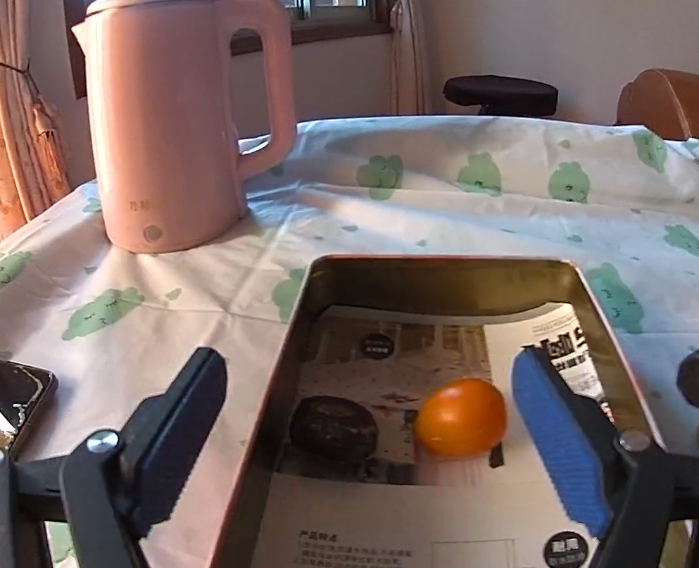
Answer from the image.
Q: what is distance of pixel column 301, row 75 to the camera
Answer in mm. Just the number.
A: 1554
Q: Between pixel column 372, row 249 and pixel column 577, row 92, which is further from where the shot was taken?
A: pixel column 577, row 92
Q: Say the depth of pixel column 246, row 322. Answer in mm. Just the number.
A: 261
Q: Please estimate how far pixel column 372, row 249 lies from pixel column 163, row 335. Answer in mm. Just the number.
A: 166
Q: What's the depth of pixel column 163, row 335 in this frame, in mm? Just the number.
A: 254
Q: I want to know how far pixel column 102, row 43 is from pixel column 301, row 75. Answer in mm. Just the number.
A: 1453
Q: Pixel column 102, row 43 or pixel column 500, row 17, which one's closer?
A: pixel column 102, row 43
